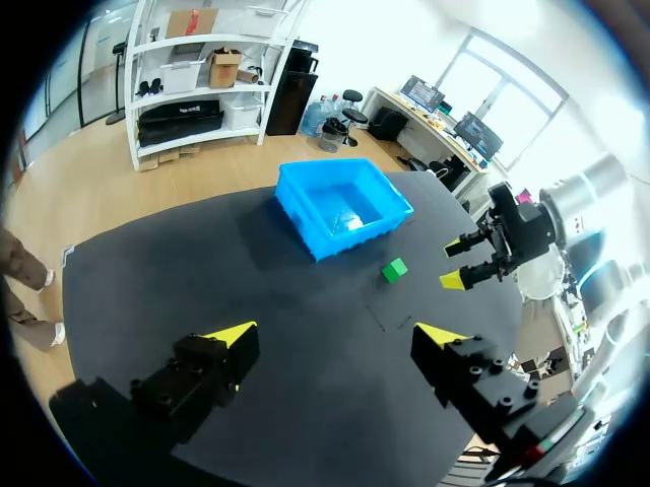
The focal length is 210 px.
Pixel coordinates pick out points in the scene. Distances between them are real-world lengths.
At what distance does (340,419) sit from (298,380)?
0.079m

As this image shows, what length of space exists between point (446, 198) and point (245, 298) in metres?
0.763

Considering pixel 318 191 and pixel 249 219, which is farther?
pixel 318 191

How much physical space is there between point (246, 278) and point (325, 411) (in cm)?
20.9

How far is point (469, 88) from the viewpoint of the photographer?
2.131m

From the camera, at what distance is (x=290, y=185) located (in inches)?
12.67

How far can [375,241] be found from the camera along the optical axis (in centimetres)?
42.1

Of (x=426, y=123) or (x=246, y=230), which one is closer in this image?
(x=246, y=230)

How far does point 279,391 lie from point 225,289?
150 millimetres

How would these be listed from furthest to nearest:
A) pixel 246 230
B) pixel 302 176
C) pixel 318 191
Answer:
pixel 318 191 > pixel 302 176 > pixel 246 230

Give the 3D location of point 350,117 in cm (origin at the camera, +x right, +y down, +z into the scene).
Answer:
(17.3, -139.4, 196.3)

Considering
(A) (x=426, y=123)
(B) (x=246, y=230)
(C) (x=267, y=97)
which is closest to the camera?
(B) (x=246, y=230)

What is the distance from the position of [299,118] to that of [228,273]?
2002 mm

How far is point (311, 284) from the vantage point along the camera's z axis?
0.314 meters

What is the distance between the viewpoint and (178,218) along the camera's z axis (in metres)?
0.277

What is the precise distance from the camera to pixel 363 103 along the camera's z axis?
228.6cm

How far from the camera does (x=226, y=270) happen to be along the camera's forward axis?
0.274 m

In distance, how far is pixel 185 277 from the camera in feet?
0.784

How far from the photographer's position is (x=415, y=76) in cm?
205.5

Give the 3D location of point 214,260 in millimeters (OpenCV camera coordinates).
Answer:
(-173, 17, 274)

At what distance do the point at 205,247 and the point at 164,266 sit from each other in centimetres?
7.3

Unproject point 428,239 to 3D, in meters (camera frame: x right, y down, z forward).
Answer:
(0.236, -0.021, 0.504)
